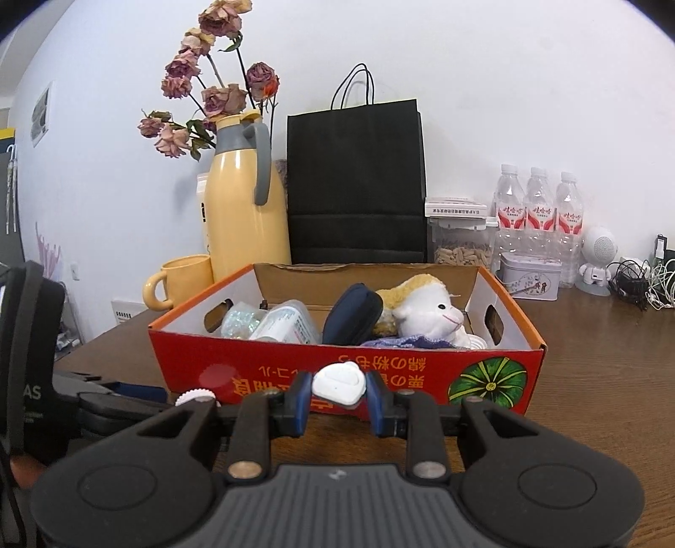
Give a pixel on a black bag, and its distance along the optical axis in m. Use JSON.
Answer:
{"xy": [357, 186], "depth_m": 0.525}

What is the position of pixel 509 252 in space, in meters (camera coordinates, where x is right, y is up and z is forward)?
(0.316, 0.095, 0.514)

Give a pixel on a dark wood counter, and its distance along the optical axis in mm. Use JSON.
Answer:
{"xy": [591, 358], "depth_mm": 276}

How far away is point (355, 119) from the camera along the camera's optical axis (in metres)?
0.486

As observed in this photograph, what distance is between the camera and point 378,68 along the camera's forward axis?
1.698 feet

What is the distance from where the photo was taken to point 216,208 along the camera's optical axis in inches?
17.95

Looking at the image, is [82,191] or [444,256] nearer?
[444,256]

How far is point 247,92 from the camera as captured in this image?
17.63 inches

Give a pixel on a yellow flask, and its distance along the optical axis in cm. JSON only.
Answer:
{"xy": [245, 211], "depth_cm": 45.0}

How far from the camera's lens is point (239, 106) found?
1.532 feet

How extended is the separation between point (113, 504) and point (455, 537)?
59 mm

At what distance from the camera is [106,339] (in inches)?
15.62

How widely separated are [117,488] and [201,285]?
50.5 cm

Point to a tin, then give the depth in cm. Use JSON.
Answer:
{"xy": [530, 276], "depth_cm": 44.8}

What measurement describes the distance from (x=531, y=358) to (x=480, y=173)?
48.5cm

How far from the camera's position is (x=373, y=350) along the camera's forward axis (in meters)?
0.205

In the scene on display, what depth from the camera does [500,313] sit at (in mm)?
288

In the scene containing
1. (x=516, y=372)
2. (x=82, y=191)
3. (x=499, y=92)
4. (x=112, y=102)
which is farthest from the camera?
(x=82, y=191)

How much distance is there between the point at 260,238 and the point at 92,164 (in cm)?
108.7

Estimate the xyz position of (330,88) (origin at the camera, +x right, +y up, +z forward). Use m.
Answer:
(-0.019, 0.467, 0.565)

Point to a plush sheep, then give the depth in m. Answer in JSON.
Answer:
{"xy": [430, 312], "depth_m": 0.269}

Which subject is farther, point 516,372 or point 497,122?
point 497,122
